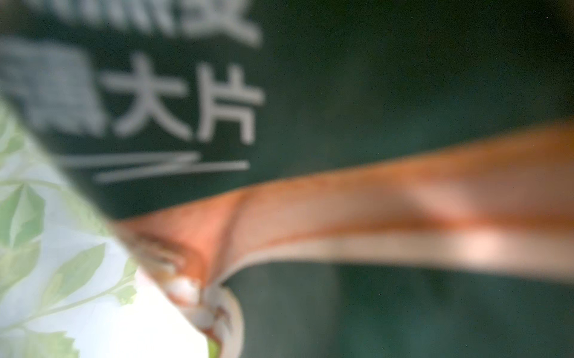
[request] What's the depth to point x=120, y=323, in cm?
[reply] 20.2
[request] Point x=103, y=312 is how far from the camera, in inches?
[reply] 7.3
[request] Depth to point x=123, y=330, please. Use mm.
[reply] 207
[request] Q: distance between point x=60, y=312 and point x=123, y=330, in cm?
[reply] 7.2
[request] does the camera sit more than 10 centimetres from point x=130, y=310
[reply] yes
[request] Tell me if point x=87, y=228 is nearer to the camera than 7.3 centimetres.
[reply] no
